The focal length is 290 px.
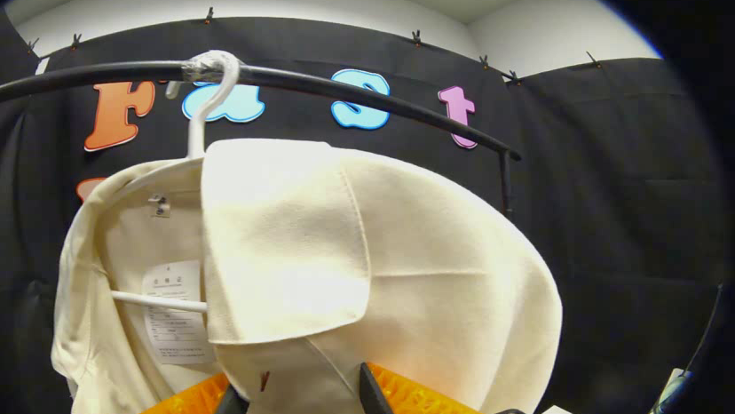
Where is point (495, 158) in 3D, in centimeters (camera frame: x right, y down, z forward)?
(52.0, -22.7, 104.1)

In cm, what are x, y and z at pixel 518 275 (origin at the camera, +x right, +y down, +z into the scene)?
(7.5, 3.3, 12.0)

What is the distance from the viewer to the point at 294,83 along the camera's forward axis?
0.654 ft

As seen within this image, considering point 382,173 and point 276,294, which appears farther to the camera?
point 382,173

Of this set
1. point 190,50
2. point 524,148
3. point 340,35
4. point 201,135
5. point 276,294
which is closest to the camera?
point 276,294

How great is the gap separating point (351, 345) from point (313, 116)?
0.792 m

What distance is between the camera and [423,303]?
0.126 meters

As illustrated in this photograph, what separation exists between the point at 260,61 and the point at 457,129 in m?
0.749

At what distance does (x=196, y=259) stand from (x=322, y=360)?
130mm

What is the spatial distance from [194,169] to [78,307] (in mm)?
160

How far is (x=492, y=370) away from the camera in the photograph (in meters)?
0.111

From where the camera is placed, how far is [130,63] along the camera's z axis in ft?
0.408

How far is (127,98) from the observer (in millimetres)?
573

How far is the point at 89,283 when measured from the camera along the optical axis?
130 mm

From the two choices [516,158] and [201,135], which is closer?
[201,135]

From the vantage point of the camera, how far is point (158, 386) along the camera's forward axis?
15.3 centimetres

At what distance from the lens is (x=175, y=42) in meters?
0.652

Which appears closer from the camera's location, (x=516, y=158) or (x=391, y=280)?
(x=391, y=280)

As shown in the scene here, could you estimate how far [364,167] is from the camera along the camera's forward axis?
0.130 metres

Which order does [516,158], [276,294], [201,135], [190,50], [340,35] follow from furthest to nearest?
[340,35], [190,50], [516,158], [201,135], [276,294]

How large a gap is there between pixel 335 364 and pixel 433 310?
0.182ft

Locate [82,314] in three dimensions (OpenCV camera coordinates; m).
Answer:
(-0.215, 0.089, 0.117)

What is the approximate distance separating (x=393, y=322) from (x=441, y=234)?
5.2 cm
